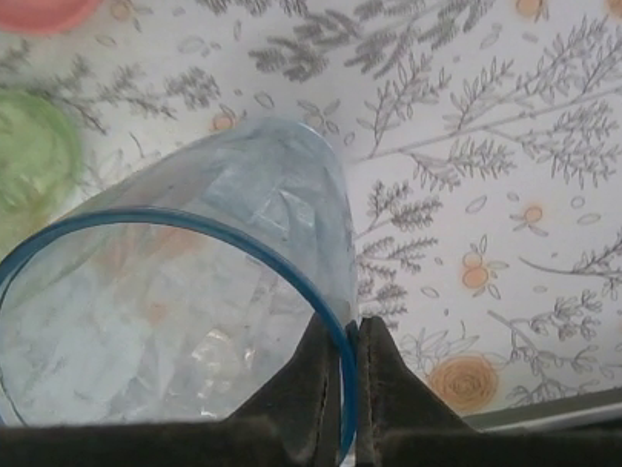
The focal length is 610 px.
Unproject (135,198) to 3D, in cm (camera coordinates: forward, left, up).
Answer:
(13.2, 3.7, 0.7)

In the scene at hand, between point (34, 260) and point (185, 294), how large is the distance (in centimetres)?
5.0

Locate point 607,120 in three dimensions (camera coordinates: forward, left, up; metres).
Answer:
(0.273, -0.139, 0.053)

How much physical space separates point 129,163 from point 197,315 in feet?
0.427

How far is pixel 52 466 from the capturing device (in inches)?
1.37

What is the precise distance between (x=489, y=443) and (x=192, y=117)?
261 millimetres

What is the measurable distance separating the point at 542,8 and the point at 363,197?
0.380 feet

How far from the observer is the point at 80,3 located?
0.259m

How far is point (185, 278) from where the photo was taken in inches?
7.28

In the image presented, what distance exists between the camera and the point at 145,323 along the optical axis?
0.573 ft

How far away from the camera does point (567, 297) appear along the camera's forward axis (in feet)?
1.005

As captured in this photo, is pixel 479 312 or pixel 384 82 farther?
pixel 479 312

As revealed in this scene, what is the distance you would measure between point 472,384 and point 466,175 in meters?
0.120

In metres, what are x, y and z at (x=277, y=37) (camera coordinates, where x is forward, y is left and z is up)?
(0.266, 0.014, 0.085)

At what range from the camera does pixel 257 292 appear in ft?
0.616

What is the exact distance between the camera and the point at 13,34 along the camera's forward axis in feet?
0.885

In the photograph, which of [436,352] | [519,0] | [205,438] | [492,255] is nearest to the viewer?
[205,438]

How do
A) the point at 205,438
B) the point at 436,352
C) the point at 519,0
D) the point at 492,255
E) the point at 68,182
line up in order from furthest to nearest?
the point at 436,352
the point at 492,255
the point at 68,182
the point at 519,0
the point at 205,438

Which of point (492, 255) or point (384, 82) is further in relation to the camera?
point (492, 255)

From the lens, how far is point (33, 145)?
9.77 inches

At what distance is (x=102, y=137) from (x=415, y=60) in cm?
14.6

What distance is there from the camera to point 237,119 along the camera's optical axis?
27.9 centimetres

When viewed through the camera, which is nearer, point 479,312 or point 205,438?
point 205,438
